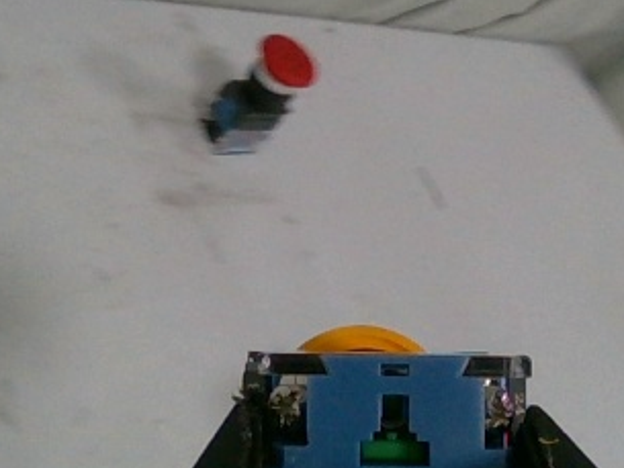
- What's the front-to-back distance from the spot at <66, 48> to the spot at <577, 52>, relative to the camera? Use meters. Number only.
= 0.449
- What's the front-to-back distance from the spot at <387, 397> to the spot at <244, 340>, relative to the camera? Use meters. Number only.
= 0.343
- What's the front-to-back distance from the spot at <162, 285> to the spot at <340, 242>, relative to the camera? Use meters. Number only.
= 0.101
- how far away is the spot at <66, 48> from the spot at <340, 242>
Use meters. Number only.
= 0.203
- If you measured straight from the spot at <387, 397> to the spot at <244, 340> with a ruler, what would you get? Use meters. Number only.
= 0.348
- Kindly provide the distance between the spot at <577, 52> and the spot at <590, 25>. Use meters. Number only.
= 0.077
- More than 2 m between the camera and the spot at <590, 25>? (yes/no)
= no
